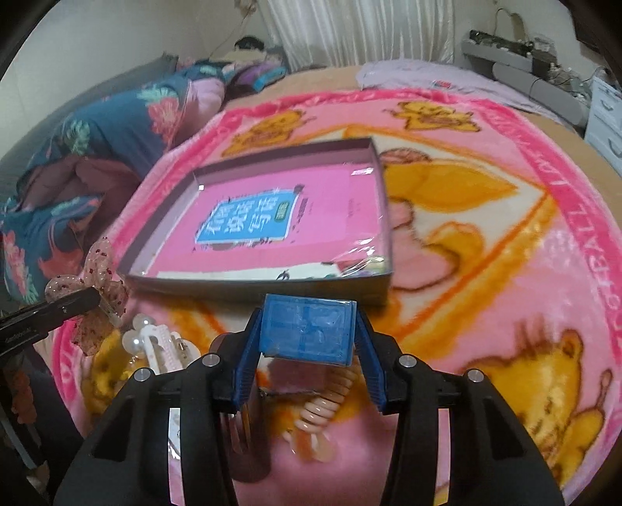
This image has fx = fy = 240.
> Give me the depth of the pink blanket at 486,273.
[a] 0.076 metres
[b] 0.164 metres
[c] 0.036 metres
[b] 0.164 metres
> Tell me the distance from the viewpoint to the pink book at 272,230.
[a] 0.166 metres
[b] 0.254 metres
[b] 0.254 metres
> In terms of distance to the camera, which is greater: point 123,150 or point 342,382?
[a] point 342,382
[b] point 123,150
[b] point 123,150
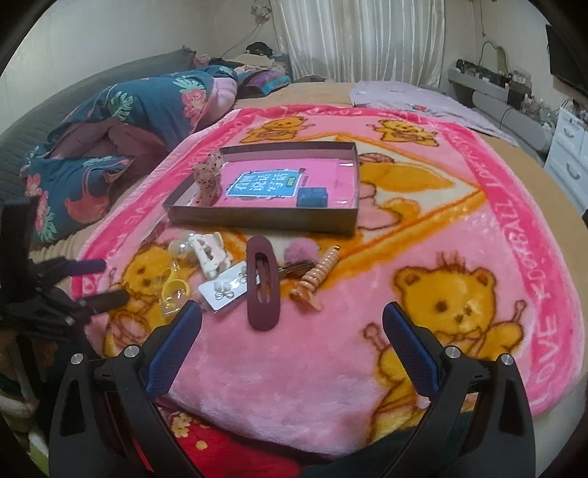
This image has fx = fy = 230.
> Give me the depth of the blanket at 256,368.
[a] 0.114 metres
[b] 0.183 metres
[b] 0.183 metres
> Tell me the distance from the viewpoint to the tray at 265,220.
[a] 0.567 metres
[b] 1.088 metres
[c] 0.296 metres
[c] 0.296 metres
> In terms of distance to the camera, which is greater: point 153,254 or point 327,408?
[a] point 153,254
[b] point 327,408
[a] point 153,254
